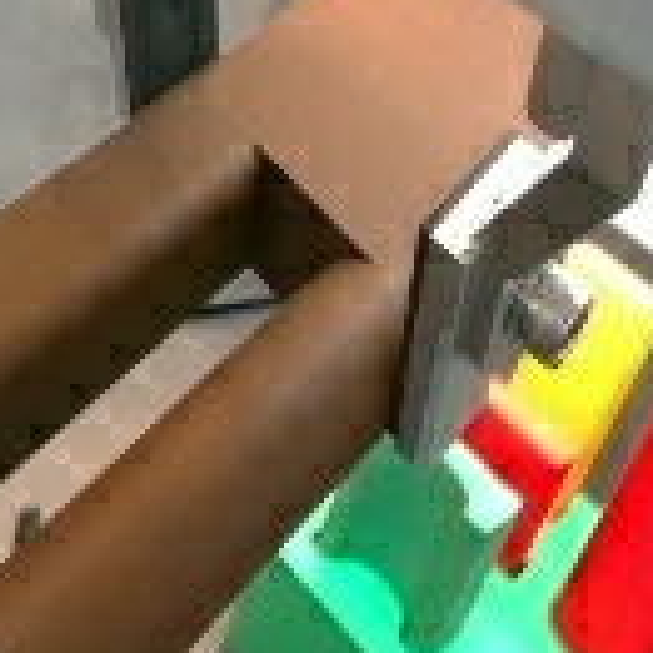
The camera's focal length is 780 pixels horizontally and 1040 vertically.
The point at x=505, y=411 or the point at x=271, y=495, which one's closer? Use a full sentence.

Of the point at x=271, y=495 and the point at x=505, y=411, nearest the camera position is the point at x=271, y=495.

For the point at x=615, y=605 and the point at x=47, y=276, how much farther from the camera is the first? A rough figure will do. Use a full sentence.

The depth offset of the point at x=615, y=605 relative to the point at x=47, y=276 is 205 mm.

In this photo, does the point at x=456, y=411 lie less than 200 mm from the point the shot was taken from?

yes

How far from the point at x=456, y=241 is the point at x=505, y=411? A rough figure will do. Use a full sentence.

The direct distance between the point at x=505, y=411 and the point at x=456, y=241 works out to 263 mm.

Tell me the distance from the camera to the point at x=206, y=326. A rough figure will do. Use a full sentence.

Looking through the camera, the point at x=206, y=326 is about 537 mm away.

